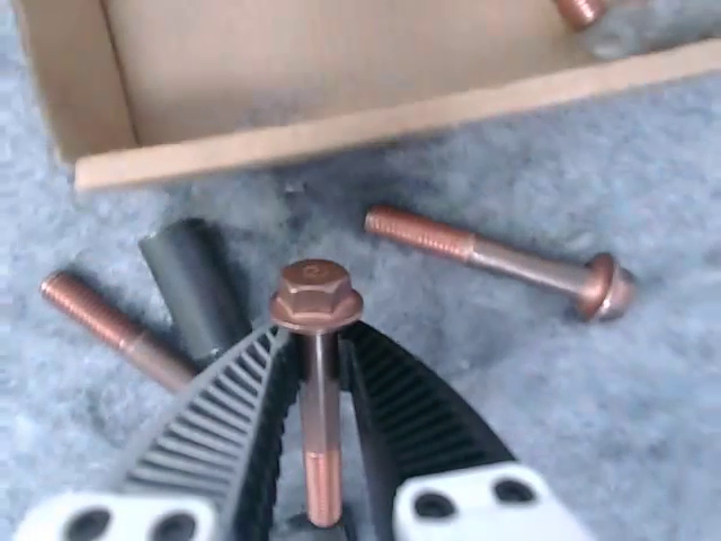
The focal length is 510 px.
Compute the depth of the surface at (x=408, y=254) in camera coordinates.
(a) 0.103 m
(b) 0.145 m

b

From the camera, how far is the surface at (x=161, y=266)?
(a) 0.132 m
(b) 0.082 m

a

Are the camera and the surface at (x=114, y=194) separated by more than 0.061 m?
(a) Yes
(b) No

a

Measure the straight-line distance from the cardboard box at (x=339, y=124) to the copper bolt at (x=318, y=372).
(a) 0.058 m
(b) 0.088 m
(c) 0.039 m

a

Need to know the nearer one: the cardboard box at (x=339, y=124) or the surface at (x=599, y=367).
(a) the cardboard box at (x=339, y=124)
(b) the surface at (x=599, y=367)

a

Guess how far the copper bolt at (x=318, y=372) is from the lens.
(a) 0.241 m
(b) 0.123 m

b

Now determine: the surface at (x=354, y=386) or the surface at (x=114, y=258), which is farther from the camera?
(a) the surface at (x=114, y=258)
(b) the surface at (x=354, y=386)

a

